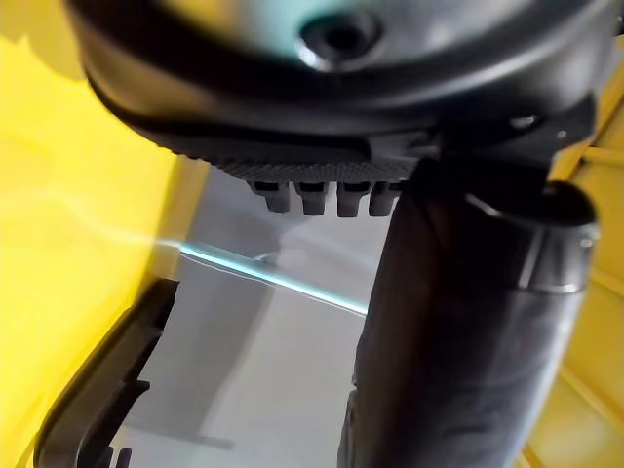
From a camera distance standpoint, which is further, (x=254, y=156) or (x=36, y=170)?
(x=36, y=170)

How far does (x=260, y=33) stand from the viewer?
0.041 m

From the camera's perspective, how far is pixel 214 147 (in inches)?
2.37

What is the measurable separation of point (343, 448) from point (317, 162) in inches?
3.43

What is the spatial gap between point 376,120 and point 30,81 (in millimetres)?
169

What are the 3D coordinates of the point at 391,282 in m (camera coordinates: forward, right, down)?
(0.062, 0.014, 0.007)

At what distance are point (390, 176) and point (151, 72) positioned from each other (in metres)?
0.055

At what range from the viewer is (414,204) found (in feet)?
0.186

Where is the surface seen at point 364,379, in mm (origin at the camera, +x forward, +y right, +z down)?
(71, 9, 31)

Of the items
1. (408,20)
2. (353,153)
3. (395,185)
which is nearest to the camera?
(408,20)

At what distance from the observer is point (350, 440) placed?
81mm

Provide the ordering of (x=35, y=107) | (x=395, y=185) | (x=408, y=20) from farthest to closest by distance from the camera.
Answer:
(x=35, y=107) > (x=395, y=185) > (x=408, y=20)

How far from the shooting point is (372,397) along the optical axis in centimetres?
6.6

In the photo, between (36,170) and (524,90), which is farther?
(36,170)

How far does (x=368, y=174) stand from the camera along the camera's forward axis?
2.97 inches

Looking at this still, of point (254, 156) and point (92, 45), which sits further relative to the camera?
point (254, 156)

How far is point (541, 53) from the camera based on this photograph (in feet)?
0.133

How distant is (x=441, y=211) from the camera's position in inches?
1.98

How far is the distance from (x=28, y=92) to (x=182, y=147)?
0.440 feet

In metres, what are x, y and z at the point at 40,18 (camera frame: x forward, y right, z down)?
(0.119, -0.120, -0.098)

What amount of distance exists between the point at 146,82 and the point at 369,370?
7.0 centimetres

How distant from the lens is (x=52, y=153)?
16.0cm

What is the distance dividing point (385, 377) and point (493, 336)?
0.024 m
